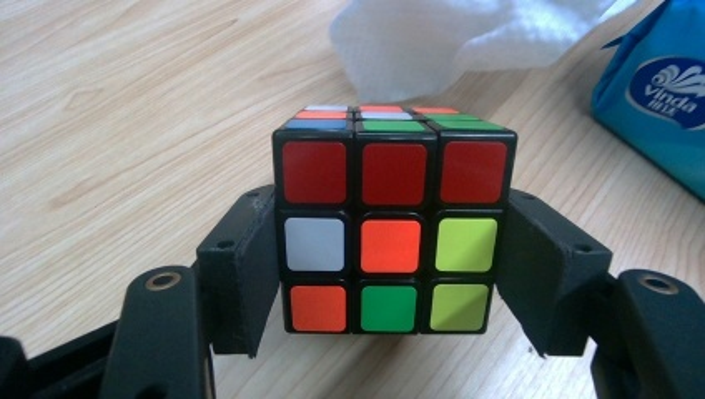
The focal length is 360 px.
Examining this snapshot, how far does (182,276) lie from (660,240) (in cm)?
18.5

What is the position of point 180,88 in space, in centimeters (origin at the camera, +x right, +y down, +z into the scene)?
(-9.6, -6.2, 19.9)

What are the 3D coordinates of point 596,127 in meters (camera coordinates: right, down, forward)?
(0.127, -0.038, 0.187)

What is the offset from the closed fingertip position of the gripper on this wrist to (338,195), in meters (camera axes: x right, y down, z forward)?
(-0.013, -0.009, -0.032)

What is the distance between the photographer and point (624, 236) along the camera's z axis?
15.3 centimetres

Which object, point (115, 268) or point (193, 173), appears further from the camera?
point (193, 173)

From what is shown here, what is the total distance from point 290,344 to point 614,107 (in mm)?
184

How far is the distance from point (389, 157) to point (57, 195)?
0.165 m

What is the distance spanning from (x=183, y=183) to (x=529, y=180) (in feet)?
0.528

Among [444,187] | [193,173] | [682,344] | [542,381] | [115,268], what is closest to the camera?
[682,344]

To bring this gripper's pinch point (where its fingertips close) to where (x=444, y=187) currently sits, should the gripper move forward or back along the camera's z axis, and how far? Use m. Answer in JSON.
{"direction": "back", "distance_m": 0.033}

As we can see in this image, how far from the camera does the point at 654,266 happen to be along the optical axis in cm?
14.6

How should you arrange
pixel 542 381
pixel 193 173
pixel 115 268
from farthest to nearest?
pixel 193 173 > pixel 115 268 > pixel 542 381

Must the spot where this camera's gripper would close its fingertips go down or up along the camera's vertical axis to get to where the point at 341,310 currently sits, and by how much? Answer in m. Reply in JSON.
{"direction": "down", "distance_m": 0.019}

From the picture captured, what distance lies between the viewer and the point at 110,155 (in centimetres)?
17.4

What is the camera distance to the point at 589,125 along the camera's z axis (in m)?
0.187

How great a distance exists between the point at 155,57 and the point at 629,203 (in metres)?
0.263

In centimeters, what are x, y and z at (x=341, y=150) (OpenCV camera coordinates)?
(-0.2, -1.1, 7.8)

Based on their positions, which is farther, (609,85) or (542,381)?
(609,85)

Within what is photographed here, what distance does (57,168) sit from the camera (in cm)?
17.0

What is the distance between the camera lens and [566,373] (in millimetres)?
125

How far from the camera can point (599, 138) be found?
0.182m

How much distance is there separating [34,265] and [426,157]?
0.163 metres

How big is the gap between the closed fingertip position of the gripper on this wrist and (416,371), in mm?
55

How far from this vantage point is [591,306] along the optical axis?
6.5 centimetres

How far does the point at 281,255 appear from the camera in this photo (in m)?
0.086

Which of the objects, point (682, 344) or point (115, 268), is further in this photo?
point (115, 268)
